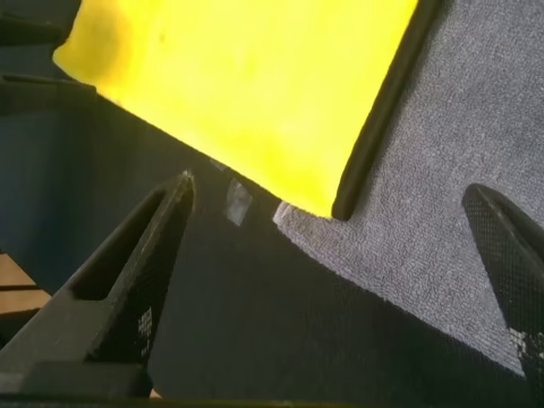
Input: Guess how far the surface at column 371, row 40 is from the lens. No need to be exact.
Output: About 0.19 m
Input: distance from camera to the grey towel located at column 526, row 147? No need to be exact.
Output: About 0.16 m
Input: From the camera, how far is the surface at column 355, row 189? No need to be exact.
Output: About 0.20 m
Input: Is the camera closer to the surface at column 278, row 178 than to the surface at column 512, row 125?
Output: No
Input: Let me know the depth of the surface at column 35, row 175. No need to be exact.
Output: About 0.39 m
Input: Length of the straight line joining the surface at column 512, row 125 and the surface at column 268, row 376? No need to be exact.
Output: About 0.21 m
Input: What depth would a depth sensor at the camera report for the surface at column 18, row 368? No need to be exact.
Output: About 0.07 m
